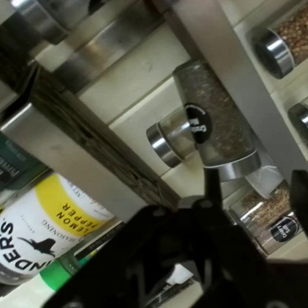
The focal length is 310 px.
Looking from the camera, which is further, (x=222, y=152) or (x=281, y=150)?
(x=281, y=150)

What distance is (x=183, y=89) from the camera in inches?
8.85

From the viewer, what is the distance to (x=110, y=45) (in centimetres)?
26.0

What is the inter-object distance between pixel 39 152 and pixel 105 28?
113 mm

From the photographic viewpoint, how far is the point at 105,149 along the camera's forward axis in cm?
28.0

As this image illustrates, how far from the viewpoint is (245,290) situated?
0.234ft

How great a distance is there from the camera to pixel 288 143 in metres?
0.241

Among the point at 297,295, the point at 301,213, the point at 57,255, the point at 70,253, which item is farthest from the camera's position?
the point at 70,253

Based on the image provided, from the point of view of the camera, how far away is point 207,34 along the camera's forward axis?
0.187m

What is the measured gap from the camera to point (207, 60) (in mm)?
196

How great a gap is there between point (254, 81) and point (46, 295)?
1.139 ft

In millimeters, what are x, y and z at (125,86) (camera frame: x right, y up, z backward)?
(-24, 60, -282)

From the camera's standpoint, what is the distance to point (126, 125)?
30.2 centimetres

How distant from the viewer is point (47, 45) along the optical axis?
0.254 metres

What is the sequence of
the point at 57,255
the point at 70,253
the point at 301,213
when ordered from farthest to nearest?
the point at 70,253 → the point at 57,255 → the point at 301,213

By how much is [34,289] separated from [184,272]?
0.632 feet

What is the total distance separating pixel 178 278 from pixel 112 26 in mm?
234

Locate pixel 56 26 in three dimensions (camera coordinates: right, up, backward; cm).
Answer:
(-6.1, 8.0, -20.9)

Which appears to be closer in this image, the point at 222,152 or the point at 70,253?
the point at 222,152

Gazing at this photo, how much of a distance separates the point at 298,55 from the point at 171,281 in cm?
23.7

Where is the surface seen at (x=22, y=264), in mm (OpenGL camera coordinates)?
(-102, -87, -263)

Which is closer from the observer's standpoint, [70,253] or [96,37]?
[96,37]

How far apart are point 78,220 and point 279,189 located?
0.192 m
